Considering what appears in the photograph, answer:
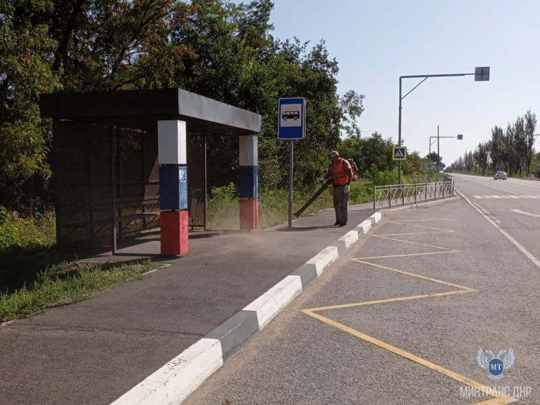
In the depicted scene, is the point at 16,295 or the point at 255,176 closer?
the point at 16,295

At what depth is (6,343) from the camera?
3979 mm

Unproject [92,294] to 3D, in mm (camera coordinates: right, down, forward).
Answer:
(-2022, 1042, 5562)

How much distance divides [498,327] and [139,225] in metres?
7.77

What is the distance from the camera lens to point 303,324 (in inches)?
192

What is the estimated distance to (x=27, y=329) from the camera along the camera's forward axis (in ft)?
14.2

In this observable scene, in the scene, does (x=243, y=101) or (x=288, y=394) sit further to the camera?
(x=243, y=101)

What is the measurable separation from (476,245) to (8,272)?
8.75m

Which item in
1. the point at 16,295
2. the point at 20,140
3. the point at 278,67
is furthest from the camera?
the point at 278,67

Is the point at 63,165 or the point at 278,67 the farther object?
the point at 278,67

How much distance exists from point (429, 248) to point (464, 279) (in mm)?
2972

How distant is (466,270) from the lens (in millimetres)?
7578

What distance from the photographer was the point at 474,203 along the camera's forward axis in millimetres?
24625

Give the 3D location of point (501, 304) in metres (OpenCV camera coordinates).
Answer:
(2.65, 1.16, 5.58)

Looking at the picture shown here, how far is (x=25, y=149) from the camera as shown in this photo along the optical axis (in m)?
10.4

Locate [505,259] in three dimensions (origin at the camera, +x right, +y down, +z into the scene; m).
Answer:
(4.14, 1.00, 8.59)

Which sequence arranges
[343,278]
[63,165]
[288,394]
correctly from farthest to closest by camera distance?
[63,165]
[343,278]
[288,394]

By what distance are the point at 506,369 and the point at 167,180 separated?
18.3 ft

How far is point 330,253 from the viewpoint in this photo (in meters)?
8.27

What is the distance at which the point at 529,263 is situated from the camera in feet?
26.9

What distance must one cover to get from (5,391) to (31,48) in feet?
29.3

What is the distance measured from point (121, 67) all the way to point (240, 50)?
484 cm

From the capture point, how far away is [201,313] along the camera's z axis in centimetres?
481
